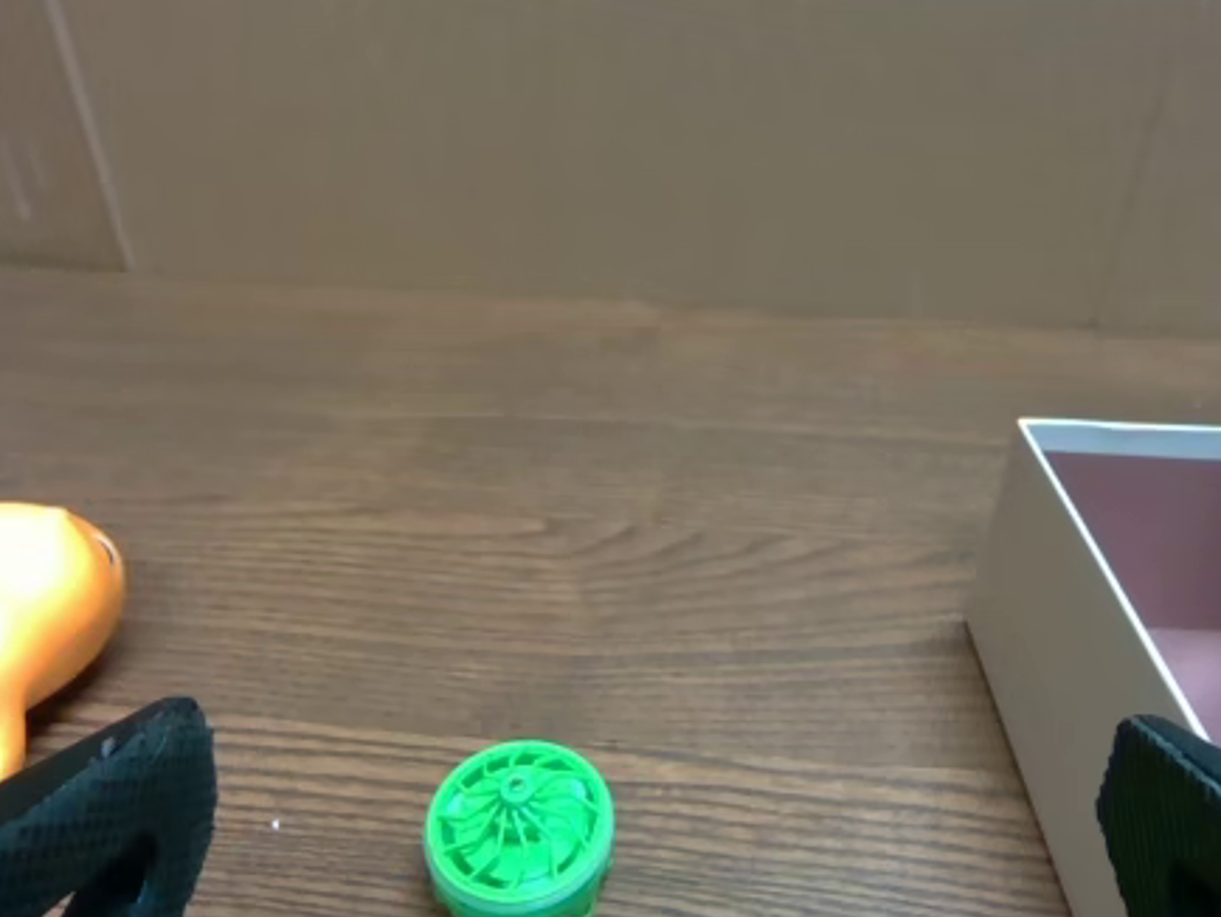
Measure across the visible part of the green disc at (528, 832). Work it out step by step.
Real size ~ 4.9 cm
Edge pixels: (426, 832), (611, 832)
Size in pixels = 611 - 426 = 185 px
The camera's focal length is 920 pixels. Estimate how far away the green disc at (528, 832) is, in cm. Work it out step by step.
Distance = focal length * real size / size in pixels = 920 * 4.9 / 185 = 24.4 cm
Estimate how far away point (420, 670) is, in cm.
32.3
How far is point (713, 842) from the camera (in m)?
0.268
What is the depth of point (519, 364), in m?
0.529
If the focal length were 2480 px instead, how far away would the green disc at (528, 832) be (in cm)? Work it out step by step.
Distance = focal length * real size / size in pixels = 2480 * 4.9 / 185 = 65.7 cm
